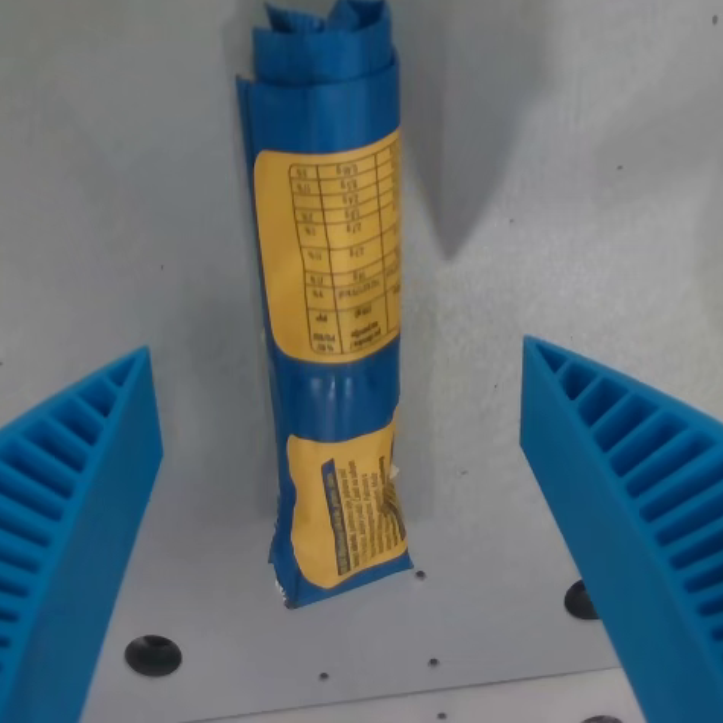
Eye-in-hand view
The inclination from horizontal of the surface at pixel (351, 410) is 11°.
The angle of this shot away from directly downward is 28°.
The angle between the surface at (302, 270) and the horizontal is 22°.
